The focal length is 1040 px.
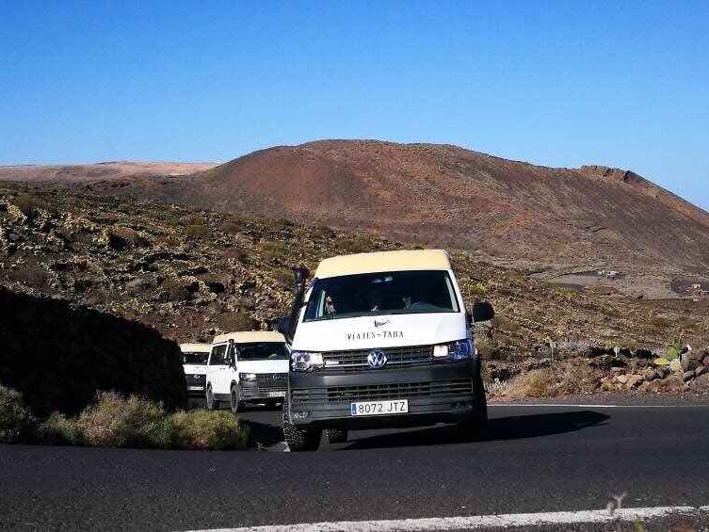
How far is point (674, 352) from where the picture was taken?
74.1 feet

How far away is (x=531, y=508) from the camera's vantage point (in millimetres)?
6733

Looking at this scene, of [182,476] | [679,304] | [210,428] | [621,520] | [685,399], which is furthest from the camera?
[679,304]

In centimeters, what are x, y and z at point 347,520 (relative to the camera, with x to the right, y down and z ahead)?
(-4, 157, 642)

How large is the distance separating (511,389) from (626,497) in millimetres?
15574

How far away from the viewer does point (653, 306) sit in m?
66.3

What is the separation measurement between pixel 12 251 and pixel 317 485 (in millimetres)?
37946

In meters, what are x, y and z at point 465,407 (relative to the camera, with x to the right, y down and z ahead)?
(1.18, 1.50, 11.08)

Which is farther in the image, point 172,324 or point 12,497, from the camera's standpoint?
point 172,324

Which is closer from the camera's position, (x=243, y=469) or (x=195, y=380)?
(x=243, y=469)

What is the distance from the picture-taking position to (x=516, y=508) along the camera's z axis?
22.1ft

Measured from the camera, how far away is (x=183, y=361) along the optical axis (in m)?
30.2

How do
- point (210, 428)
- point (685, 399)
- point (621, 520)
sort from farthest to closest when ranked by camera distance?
point (685, 399) > point (210, 428) > point (621, 520)

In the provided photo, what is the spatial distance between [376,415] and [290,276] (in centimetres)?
3993

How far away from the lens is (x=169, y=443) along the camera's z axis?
13541 mm

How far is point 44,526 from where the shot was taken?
20.2 ft

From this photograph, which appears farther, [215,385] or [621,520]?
[215,385]

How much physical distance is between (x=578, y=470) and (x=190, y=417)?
7582 millimetres

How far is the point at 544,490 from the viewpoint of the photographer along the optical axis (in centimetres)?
745

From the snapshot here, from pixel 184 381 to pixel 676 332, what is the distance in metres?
31.4

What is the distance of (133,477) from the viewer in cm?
797

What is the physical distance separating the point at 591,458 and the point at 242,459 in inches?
125

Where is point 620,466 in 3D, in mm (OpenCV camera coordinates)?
(2207, 1667, 8677)
